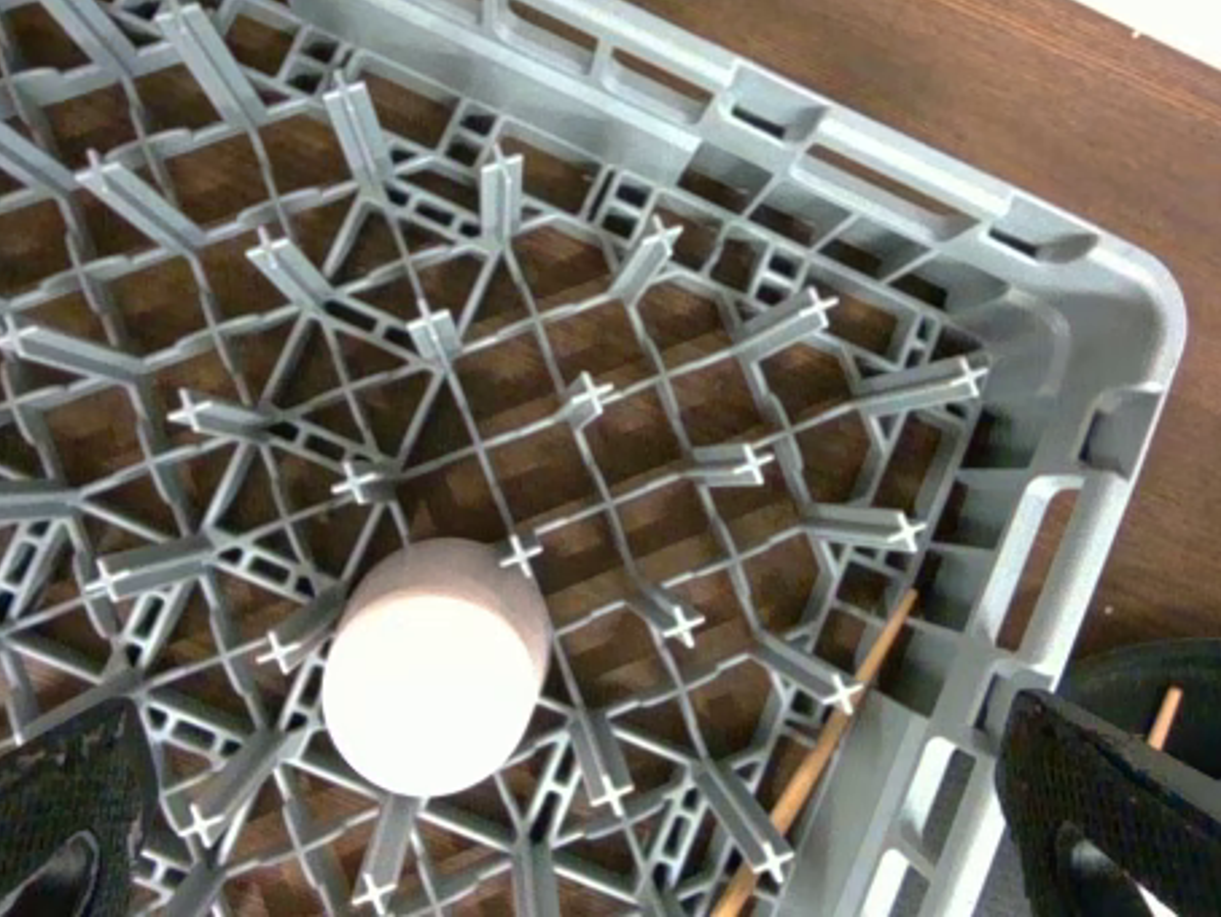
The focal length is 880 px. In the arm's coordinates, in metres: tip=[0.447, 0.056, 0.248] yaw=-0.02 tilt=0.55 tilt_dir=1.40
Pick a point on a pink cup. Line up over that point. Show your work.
Pink cup: at (437, 662)
Spot straight below the gripper: (523, 588)
Gap right in the image ≈ -0.025 m
Gap up in the image ≈ -0.016 m
Image right, in the arm's axes = (cos(yaw), sin(yaw)) = (cos(-0.02), sin(-0.02)) = (1.000, -0.020)
Image up, in the arm's axes = (-sin(yaw), cos(yaw)) = (0.020, 1.000)
Move = gap right × image right + gap up × image up = -0.025 × (1.000, -0.020) + (-0.016) × (0.020, 1.000) = (-0.025, -0.015) m
Target = tip + move = (0.447, 0.056) + (-0.025, -0.015) = (0.422, 0.041) m
Distance to move = √((-0.025)² + (-0.015)²) = 0.029 m
Lined up before the move (within 0.02 m)? 0.029 ≥ 0.02, so no
